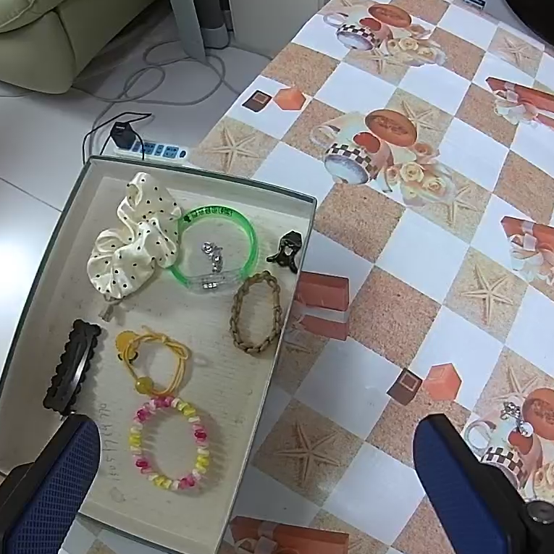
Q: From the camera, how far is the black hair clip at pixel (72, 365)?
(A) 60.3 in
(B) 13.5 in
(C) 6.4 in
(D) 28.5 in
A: B
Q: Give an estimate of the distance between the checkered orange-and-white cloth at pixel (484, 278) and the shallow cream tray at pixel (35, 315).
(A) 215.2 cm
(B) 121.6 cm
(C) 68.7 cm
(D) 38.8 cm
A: D
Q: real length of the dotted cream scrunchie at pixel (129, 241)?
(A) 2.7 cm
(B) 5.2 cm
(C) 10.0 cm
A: C
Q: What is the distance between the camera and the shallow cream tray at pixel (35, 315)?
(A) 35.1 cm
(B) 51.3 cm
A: A
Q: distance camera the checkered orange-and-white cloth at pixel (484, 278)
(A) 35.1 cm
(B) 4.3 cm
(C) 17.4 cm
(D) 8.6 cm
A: A
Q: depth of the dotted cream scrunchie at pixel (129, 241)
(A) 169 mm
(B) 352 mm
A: B
